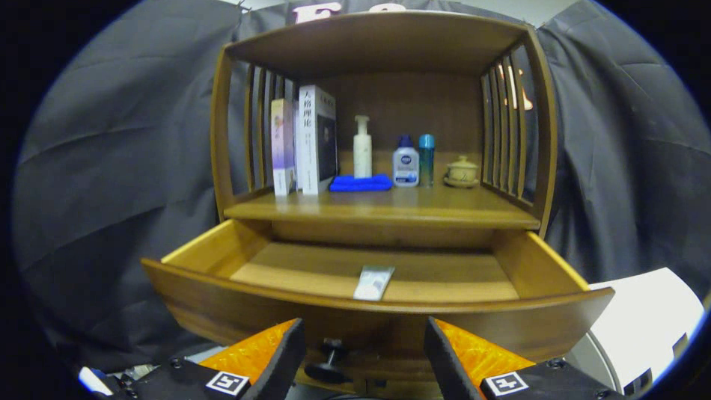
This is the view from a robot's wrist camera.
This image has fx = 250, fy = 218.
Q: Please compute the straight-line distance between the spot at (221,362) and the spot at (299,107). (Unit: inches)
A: Roughly 20.1 in.
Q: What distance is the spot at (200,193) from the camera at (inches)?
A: It's 33.6 in away.
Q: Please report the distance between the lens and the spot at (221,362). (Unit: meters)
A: Maybe 0.073 m.
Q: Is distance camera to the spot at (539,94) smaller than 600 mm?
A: yes
